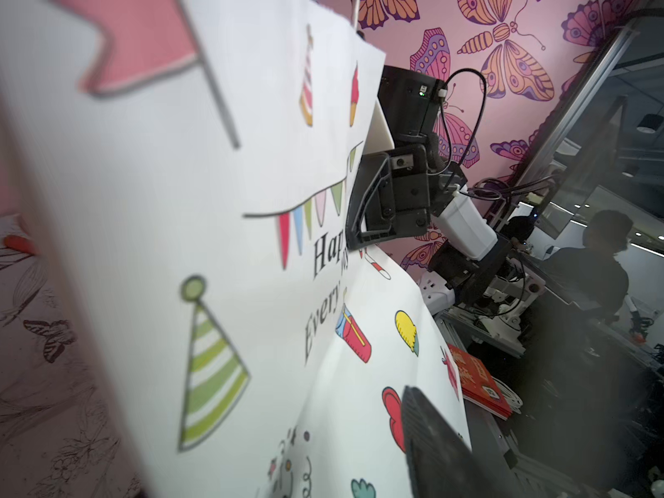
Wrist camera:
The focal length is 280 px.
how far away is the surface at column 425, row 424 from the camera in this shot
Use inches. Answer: 3.0 inches
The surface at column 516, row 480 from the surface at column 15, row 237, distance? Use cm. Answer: 111.8 centimeters
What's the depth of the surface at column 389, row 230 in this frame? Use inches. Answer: 9.3 inches
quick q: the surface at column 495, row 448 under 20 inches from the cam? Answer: nope
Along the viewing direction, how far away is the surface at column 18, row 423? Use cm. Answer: 32.4 centimeters
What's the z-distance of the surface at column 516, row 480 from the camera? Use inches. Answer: 24.3 inches
